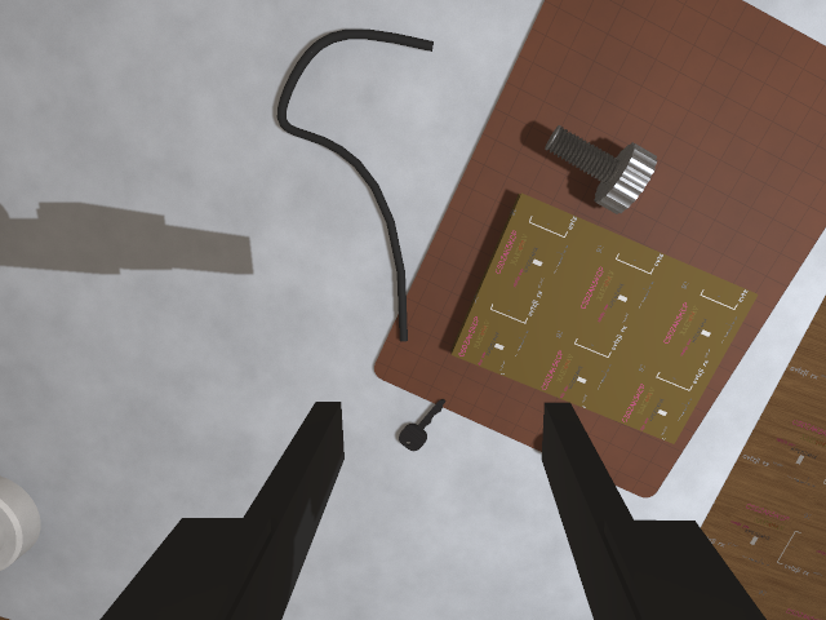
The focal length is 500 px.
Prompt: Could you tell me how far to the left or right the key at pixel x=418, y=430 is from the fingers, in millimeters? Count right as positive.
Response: -25

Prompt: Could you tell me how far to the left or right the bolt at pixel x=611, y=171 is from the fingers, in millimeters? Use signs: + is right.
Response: 117

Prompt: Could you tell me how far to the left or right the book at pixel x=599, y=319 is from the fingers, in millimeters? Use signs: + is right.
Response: 120

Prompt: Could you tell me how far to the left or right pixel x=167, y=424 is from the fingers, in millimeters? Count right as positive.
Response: -250

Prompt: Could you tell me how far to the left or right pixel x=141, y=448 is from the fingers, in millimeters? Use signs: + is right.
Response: -276

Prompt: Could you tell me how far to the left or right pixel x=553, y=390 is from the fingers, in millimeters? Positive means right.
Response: 86

